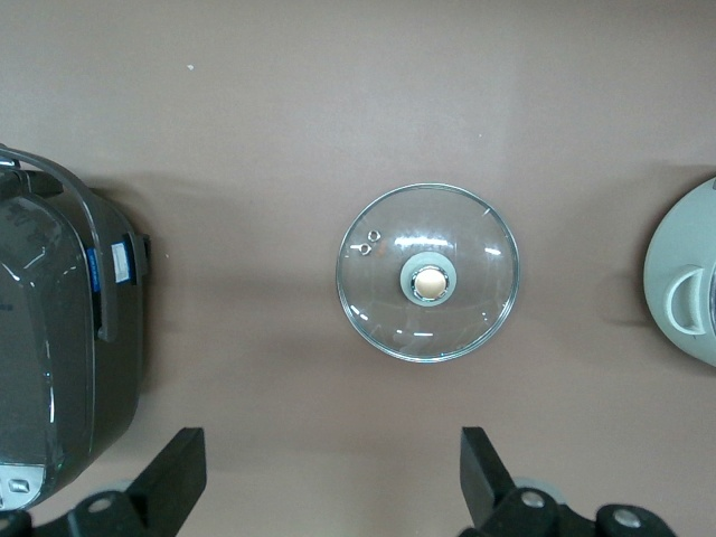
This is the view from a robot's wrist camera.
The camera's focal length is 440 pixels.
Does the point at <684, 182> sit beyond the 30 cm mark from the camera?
yes

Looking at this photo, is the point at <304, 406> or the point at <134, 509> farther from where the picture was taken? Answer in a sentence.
The point at <304, 406> is further.

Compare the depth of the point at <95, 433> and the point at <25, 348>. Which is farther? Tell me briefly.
The point at <95, 433>, I'd say.

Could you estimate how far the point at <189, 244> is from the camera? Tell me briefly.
58.2 cm.

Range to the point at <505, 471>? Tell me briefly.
11.9 cm or so.

